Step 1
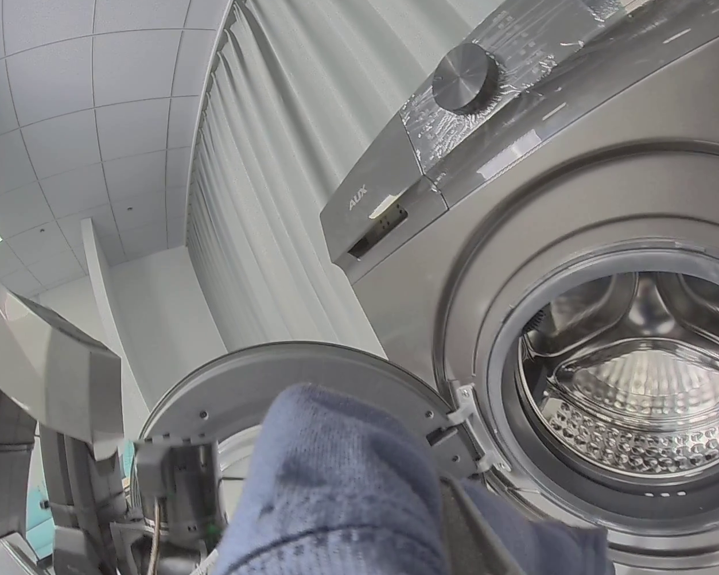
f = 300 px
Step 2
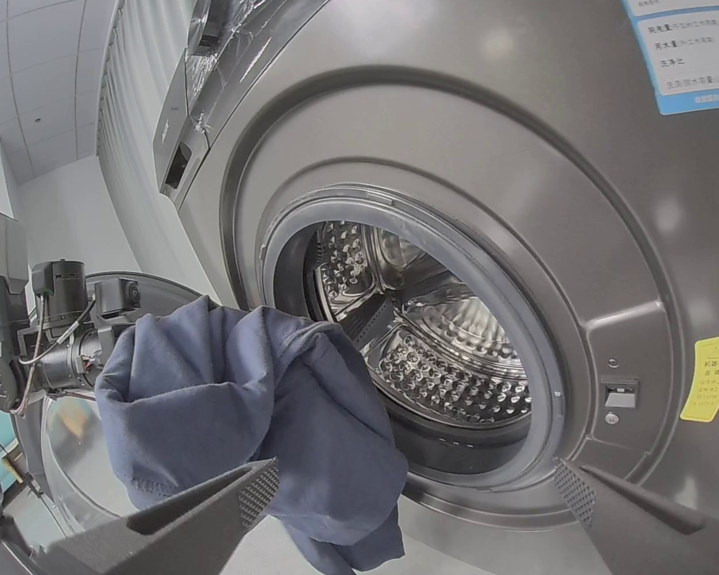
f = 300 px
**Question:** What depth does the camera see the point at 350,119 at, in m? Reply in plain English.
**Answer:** The point at 350,119 has a depth from the camera of 0.16m.

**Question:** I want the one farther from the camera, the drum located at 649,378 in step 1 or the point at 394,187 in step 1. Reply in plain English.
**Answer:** Of the drum located at 649,378 in step 1 and the point at 394,187 in step 1, the more remote from the camera is the drum located at 649,378 in step 1.

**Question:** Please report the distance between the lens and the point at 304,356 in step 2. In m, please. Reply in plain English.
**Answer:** The point at 304,356 in step 2 is at a depth of 0.23m.

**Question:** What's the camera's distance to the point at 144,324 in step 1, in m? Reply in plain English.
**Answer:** The photo places the point at 144,324 in step 1 at a depth of 3.49m.

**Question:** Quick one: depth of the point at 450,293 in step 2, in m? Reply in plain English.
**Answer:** Looking through the camera, the point at 450,293 in step 2 is about 0.53m away.

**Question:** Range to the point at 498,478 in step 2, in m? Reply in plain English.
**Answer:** The distance from the camera to the point at 498,478 in step 2 is 0.22m.

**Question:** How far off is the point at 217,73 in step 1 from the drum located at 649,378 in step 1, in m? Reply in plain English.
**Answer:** The distance of the drum located at 649,378 in step 1 from the point at 217,73 in step 1 is about 2.94m.

